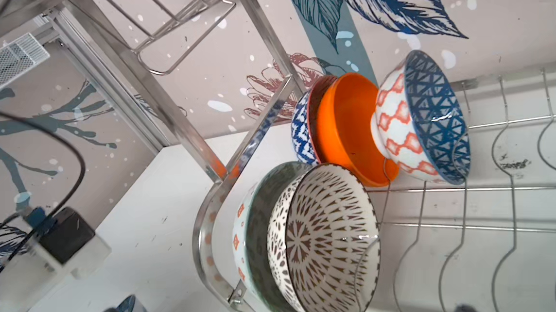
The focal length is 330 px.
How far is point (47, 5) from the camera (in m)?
0.195
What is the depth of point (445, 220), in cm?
32.6
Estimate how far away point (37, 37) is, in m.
0.708
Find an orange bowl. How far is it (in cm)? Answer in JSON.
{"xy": [346, 108], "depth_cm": 35.6}
